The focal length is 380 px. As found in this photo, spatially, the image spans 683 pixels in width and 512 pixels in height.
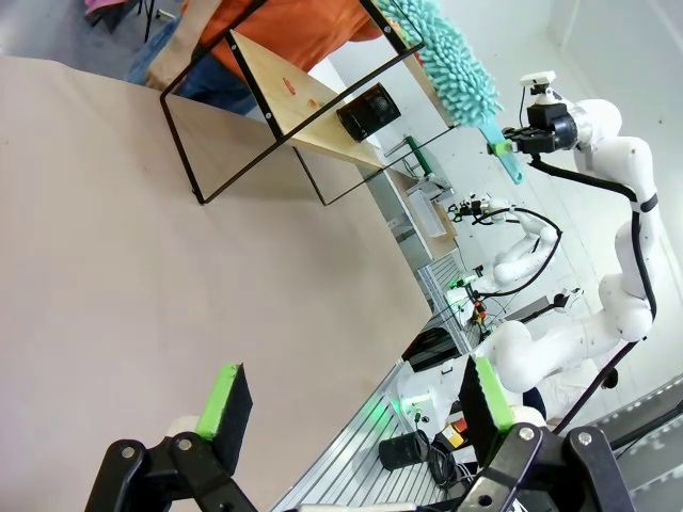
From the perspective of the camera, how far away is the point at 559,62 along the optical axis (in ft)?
9.86

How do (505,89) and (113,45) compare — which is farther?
(505,89)

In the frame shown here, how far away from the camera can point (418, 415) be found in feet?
3.32

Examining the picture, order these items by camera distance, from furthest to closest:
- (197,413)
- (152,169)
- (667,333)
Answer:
(667,333), (152,169), (197,413)

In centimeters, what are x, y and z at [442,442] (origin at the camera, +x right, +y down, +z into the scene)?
(28.2, 50.5, 107.0)

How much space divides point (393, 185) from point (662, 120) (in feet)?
7.03

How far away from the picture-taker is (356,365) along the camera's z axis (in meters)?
0.66

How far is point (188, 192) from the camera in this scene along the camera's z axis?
0.49 metres

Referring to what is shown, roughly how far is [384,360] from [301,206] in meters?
0.36

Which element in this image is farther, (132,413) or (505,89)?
(505,89)

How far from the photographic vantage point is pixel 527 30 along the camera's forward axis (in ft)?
9.52

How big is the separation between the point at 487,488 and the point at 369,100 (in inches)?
28.77

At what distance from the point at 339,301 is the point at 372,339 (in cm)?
10.9

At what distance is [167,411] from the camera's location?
1.020 feet

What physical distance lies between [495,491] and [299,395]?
438 millimetres

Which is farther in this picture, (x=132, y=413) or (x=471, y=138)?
(x=471, y=138)

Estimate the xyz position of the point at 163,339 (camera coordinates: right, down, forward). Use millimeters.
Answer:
(-185, 64, 350)

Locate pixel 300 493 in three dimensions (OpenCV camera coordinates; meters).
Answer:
(-0.082, 0.363, 0.569)

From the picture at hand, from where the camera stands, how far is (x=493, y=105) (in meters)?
0.52

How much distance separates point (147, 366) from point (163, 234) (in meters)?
0.17

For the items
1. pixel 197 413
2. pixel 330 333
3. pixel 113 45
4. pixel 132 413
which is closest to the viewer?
pixel 132 413

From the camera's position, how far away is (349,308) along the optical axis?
0.74m

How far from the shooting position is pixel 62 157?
324mm
